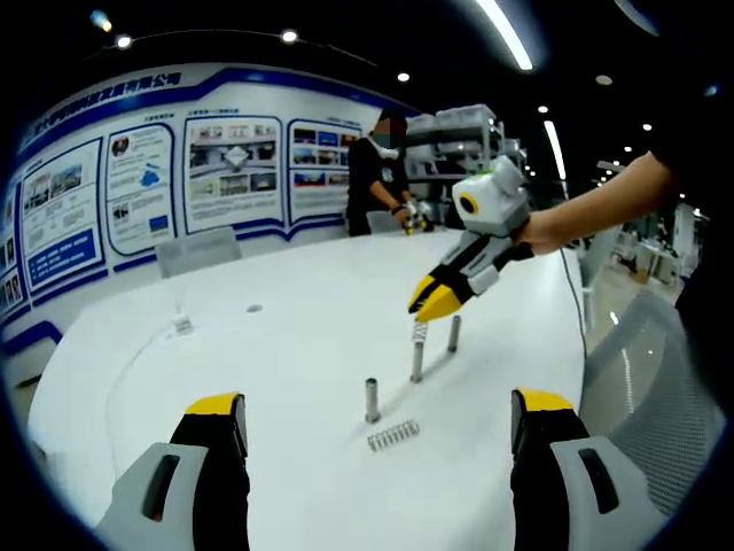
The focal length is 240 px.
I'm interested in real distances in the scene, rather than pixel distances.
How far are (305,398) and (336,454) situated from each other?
0.292 ft

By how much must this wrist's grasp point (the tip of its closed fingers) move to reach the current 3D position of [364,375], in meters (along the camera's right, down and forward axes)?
(-0.017, 0.068, 0.192)

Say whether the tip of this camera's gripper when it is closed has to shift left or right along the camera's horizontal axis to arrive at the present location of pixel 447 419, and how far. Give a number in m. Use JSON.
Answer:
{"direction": "right", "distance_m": 0.077}

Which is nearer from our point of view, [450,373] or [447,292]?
[447,292]

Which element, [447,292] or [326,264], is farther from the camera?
[326,264]

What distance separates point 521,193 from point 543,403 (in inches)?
8.60

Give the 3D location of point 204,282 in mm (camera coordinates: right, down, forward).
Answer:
(-564, 6, 668)

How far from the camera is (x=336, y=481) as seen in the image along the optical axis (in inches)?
6.34

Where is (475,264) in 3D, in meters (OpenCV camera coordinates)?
(0.107, -0.018, 0.242)

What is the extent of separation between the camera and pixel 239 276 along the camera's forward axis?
733 millimetres

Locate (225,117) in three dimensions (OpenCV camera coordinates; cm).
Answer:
(-130.0, -142.5, 146.6)

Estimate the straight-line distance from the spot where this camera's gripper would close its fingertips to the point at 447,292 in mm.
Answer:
149

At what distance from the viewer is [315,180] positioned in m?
2.305

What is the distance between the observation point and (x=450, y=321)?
17.27 inches

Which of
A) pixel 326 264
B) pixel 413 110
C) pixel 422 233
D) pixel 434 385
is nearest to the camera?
pixel 434 385

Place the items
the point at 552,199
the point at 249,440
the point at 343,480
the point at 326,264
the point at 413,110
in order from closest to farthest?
the point at 343,480, the point at 249,440, the point at 326,264, the point at 413,110, the point at 552,199

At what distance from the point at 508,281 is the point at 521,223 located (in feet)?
1.604

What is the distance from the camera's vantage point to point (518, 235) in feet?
0.762

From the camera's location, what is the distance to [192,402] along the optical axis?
22.3cm

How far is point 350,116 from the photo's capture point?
2342 mm

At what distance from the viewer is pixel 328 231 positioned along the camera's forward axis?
8.488 feet

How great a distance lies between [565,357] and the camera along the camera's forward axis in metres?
0.294

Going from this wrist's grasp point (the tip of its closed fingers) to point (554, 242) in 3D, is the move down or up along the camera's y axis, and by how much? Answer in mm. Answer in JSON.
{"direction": "up", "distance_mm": 105}

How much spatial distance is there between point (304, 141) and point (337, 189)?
0.661 m

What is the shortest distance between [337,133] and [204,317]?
99.04 inches

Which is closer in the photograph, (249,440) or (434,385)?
(249,440)

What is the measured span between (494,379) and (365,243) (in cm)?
99.3
